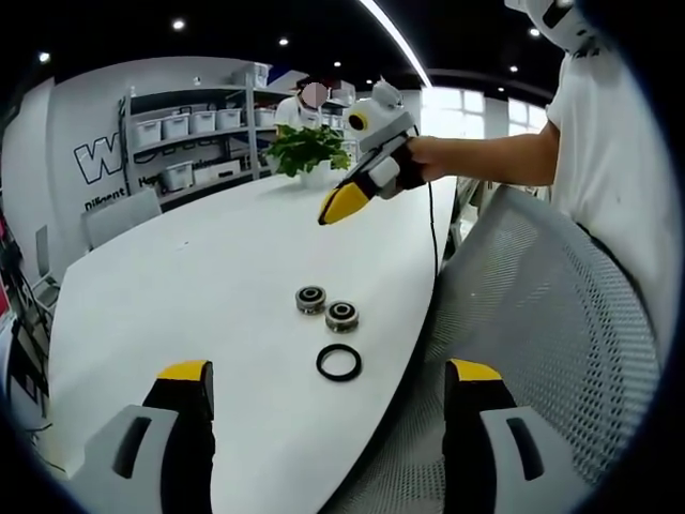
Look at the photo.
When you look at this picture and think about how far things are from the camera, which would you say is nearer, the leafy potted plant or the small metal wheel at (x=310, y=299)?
small metal wheel
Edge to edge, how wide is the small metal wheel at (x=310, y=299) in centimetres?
3.8
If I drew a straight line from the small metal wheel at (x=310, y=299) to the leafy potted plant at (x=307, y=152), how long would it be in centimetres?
78.2
